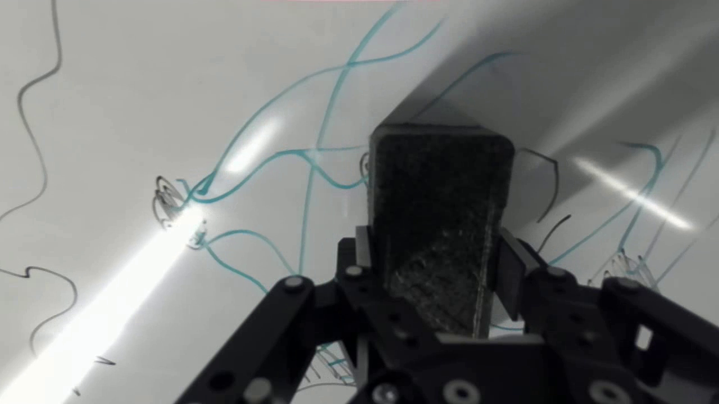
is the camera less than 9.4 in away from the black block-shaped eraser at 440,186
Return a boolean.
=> true
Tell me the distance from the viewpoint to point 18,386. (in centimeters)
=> 22.9 cm.
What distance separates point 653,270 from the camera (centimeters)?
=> Roughly 18.5 cm.
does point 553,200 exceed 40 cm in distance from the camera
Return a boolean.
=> false
